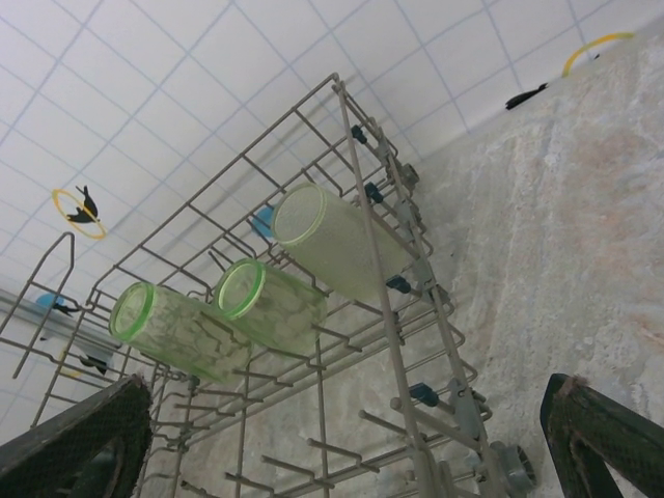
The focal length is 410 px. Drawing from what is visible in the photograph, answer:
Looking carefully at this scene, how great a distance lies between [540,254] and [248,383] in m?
0.344

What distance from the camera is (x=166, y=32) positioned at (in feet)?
1.466

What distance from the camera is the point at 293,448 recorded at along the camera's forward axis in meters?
0.408

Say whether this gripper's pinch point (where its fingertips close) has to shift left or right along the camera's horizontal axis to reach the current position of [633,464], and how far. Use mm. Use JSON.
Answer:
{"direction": "right", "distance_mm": 46}

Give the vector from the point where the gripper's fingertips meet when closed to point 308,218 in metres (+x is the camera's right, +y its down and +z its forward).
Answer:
(-0.024, -0.059, 0.228)

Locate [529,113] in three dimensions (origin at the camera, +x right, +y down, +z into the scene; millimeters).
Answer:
(216, -151, 448)

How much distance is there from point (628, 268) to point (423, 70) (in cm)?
30.6

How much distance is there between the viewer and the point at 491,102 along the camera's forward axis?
0.498 meters

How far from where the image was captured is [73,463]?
0.227 feet

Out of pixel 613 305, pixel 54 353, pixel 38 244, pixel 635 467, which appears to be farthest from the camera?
pixel 54 353

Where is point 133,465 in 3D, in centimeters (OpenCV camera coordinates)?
(-4.4, 4.7, 8.7)

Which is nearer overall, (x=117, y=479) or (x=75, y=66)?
(x=117, y=479)

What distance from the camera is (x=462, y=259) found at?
0.398 m

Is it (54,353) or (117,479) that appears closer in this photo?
(117,479)

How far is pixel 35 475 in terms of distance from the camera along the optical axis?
0.201 ft

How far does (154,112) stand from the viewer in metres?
0.519

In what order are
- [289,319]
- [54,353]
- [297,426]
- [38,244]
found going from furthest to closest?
[54,353]
[38,244]
[297,426]
[289,319]

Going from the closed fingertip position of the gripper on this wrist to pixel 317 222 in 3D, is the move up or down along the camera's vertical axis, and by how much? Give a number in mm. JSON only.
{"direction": "up", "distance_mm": 56}

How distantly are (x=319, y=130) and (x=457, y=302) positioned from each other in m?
0.291

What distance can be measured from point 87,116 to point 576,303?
0.591 meters

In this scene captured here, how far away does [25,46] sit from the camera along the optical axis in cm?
46.0

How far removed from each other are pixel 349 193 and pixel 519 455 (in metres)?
0.389

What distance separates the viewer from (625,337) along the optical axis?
0.272 m

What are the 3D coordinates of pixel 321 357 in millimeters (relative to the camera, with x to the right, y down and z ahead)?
(-17, 120, 454)

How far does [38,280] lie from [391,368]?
74.2 cm

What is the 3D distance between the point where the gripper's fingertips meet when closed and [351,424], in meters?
0.312
